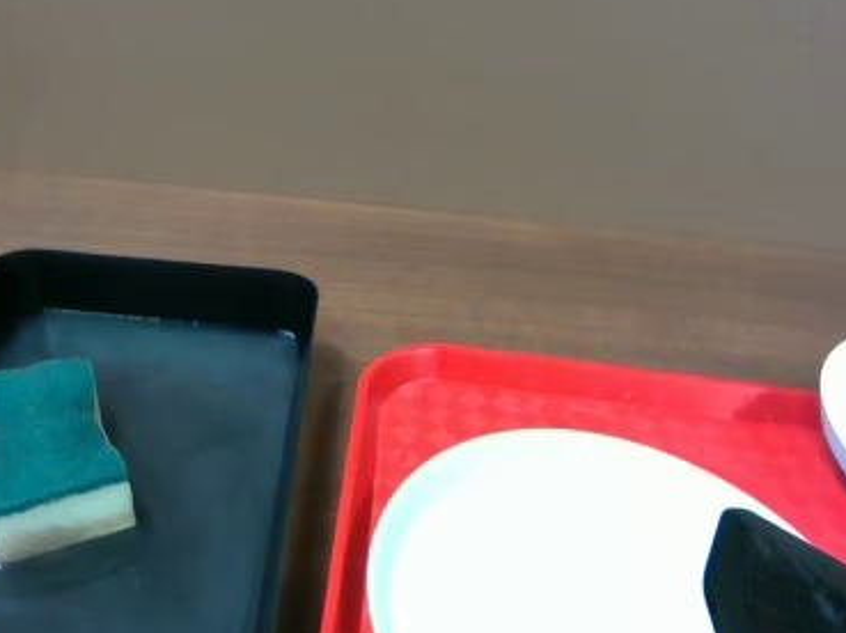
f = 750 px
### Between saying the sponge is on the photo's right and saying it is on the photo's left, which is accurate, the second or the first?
The second

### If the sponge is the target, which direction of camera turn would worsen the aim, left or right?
Right

